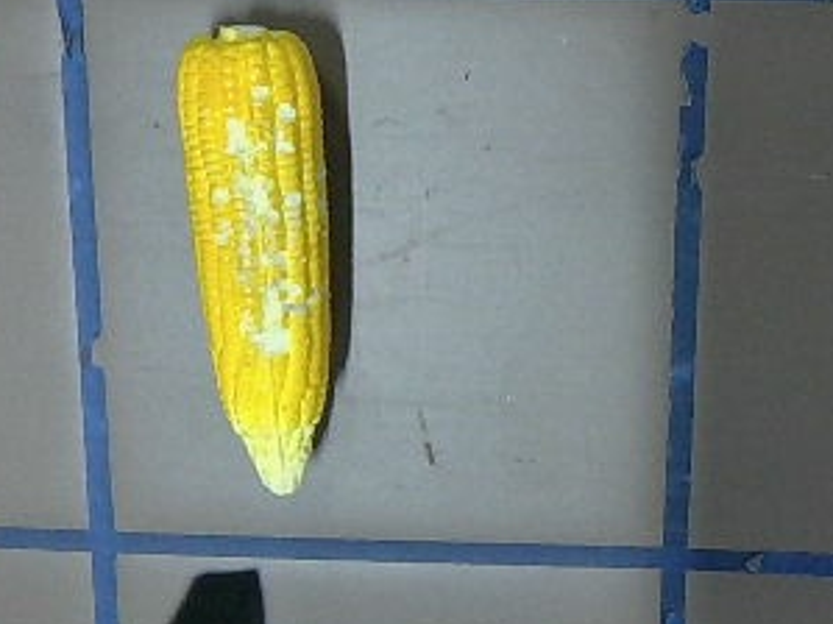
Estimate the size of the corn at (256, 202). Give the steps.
Actual size ~ 18.3 cm
Opposite edges: (242, 25), (281, 494)
Size in the image = sqrt((281 - 242)**2 + (494 - 25)**2) = 471 px
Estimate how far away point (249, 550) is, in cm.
54.0
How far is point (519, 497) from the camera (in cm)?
53.1
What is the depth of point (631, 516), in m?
0.53
